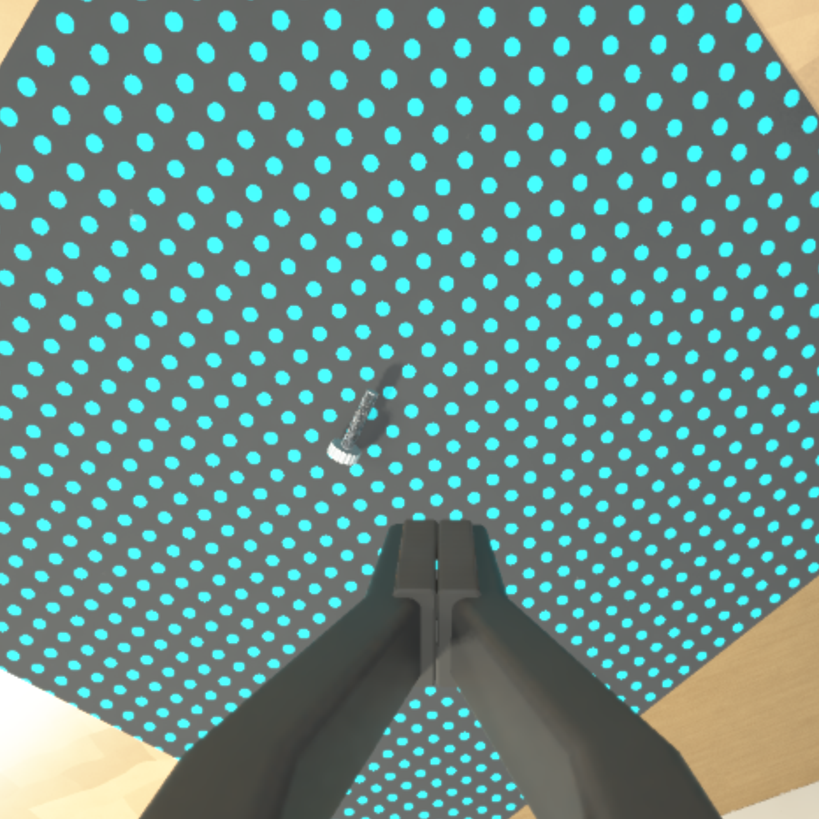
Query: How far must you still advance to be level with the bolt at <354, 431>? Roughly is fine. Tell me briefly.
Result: It's 10 cm.
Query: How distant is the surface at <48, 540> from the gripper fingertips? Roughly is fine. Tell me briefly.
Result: That's about 22 cm.
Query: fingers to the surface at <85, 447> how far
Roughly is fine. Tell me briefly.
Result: 19 cm from the fingertips.
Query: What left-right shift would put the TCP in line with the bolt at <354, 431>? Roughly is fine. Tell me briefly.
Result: I'd say 4 cm left.
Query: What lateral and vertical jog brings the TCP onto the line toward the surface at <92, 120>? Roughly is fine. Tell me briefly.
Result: Move 13 cm left and 12 cm up to align with the surface at <92, 120>.
